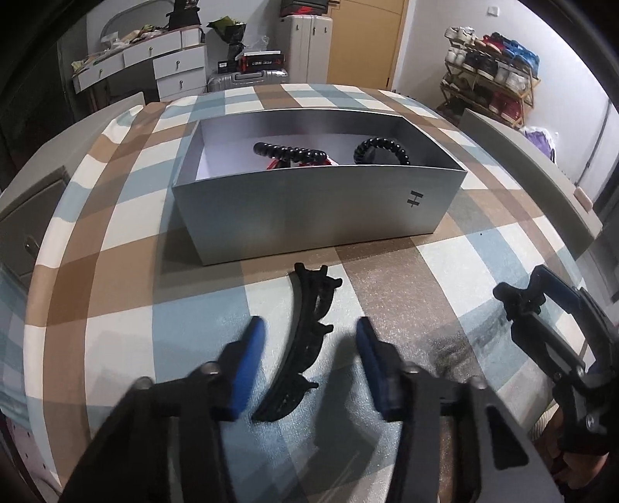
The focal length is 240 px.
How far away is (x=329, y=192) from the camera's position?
121 mm

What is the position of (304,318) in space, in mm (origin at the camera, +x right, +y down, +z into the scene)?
(-3, 28, 121)

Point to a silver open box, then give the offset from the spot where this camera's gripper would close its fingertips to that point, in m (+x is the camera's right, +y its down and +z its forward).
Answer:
(310, 201), offset (0.000, -0.068, -0.008)

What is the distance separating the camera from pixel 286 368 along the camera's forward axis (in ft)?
0.346

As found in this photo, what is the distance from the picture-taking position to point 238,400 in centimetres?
7.0

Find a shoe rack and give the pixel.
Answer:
(491, 74)

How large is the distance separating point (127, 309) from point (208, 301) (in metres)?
0.060

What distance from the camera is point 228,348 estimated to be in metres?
0.093

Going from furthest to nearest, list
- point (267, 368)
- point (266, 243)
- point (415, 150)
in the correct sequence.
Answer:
point (415, 150) → point (266, 243) → point (267, 368)

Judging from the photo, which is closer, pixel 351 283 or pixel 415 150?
pixel 351 283

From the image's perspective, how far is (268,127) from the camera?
165 millimetres

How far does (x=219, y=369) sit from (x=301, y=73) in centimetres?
171.5

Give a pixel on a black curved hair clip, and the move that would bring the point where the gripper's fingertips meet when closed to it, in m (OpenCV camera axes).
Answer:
(306, 344), offset (-0.002, 0.005, -0.018)

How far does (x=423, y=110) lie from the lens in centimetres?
42.5

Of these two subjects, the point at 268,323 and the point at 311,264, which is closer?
the point at 268,323

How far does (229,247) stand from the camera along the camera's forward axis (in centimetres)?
13.5

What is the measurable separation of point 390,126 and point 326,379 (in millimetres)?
213

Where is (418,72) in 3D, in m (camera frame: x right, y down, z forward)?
(1.003, -1.782, 1.502)

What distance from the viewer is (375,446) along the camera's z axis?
0.090 metres

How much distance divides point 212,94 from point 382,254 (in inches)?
19.78
